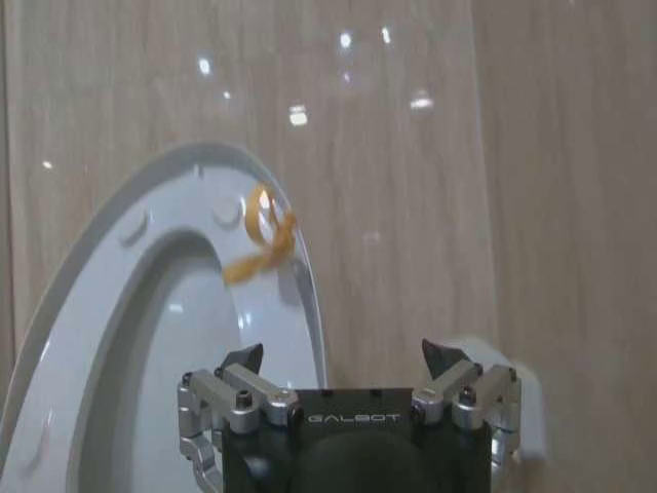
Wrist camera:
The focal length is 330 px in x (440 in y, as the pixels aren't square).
Input: Please identify which of the surface at (183, 135) and the surface at (546, 318) is nearest the camera. Answer in a sentence.
Output: Measured from the camera, the closer of the surface at (183, 135) and the surface at (546, 318) is the surface at (546, 318).
Input: Report the depth value at the lid at (153, 308). Answer in a sentence.
Output: Looking through the camera, the lid at (153, 308) is about 426 millimetres away.
Input: From the camera, how far is the surface at (281, 325)? Answer in a sentence.
Output: The depth of the surface at (281, 325) is 359 millimetres.
Input: What's the length of the vector from the surface at (167, 391) to the lid at (153, 308)? Answer in a sentence.
Output: Going straight from the surface at (167, 391) to the lid at (153, 308) covers 82 millimetres.
